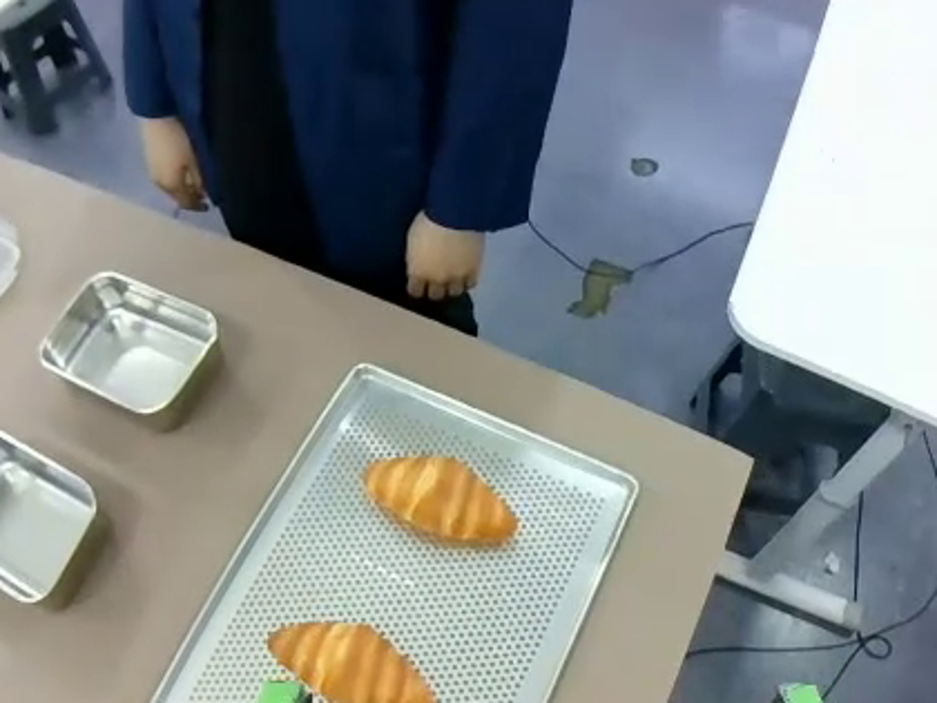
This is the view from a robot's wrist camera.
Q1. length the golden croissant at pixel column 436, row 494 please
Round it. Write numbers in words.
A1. fourteen centimetres

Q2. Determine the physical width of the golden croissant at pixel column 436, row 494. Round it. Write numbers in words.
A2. seven centimetres

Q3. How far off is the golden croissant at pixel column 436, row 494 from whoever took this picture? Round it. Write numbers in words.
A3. seventy centimetres

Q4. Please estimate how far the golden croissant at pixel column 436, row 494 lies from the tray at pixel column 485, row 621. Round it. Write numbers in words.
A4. twelve centimetres

